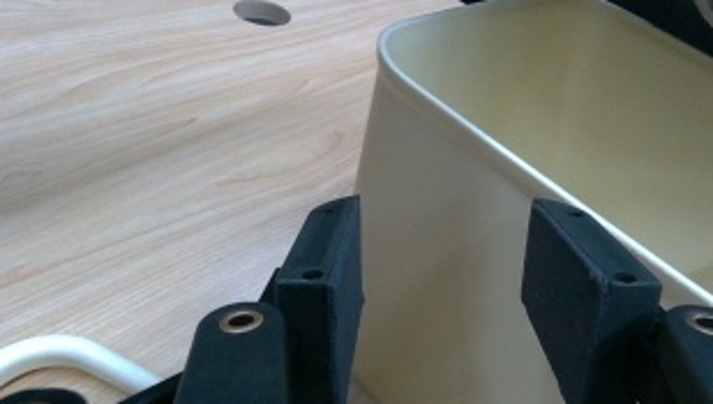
1. Depth comparison between the spot at column 626, row 75 and the spot at column 220, row 372: which is farther?
The spot at column 626, row 75.
2. Which is more close to camera, the spot at column 658, row 12 or the spot at column 100, row 268?
The spot at column 100, row 268.
3. Let me know the depth of the spot at column 552, row 338.
3.4 in.
4. At what distance from the camera does the spot at column 220, row 195 appear?
11.3 in.
5. Distance of the spot at column 575, row 268 from the lens?
3.1 in.
